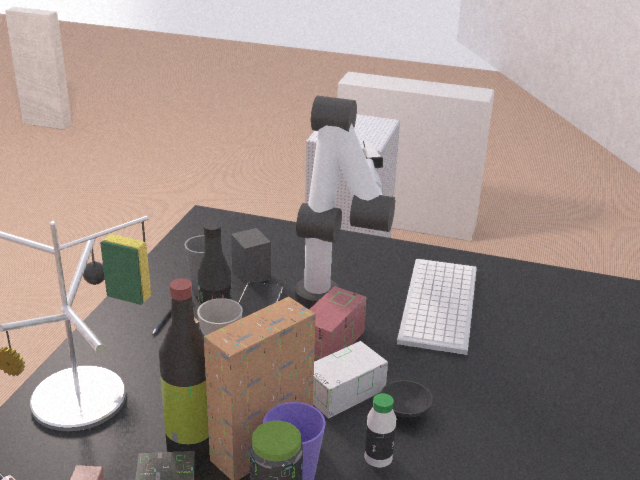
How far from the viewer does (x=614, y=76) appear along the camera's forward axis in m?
4.32

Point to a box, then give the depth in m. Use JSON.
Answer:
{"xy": [347, 378], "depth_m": 1.358}

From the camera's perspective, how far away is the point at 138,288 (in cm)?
128.5

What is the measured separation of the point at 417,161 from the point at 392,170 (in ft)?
2.27

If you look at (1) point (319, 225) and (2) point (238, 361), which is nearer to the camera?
(2) point (238, 361)

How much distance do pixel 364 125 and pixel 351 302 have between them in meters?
1.27

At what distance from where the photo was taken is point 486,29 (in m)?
5.68

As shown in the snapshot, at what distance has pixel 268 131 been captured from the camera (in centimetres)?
453.4

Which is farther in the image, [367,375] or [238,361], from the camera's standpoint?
[367,375]

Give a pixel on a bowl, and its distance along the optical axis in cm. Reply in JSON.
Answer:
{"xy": [408, 398], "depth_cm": 140.7}

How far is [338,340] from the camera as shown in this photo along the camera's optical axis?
1.48m

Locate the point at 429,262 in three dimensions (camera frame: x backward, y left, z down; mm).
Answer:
(-1773, -234, 48)

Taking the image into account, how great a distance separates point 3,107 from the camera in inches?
186.43

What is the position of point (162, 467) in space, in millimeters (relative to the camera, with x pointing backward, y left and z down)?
(-1221, 232, 335)

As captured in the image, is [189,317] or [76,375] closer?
[189,317]

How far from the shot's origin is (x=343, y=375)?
1.36 metres

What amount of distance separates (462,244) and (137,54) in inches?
122.70

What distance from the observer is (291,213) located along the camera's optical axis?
3.71 metres

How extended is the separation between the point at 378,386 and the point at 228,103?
369.1cm
